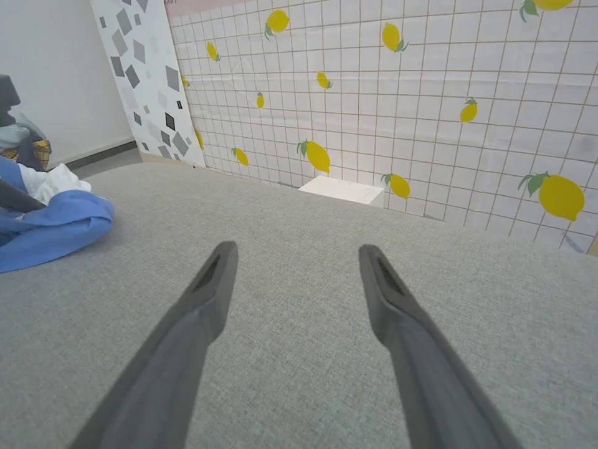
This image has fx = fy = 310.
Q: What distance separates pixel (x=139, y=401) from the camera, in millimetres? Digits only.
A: 57
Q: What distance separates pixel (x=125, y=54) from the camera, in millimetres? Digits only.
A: 1239
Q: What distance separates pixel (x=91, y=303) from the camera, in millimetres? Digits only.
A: 229
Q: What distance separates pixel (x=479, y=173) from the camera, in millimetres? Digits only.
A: 704
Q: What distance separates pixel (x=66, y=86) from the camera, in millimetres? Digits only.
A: 1538
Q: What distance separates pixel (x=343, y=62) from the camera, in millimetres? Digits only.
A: 761
